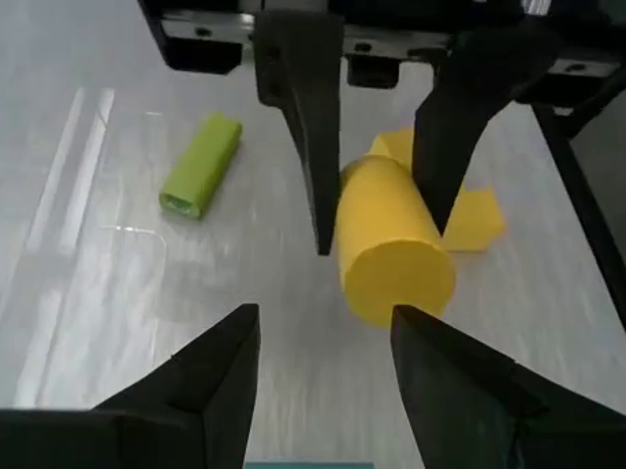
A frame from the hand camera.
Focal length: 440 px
Looking at the green bar, how wide is it? In inches, please. Roughly is fine. Number only. -> 1
The yellow cylinder block is how far from the camera? In inches, please. Roughly is fine. Number only. -> 4
How far from the yellow cylinder block located at (391, 246) is the green bar located at (200, 163)? In inches, please. Roughly is fine. Number only. -> 7
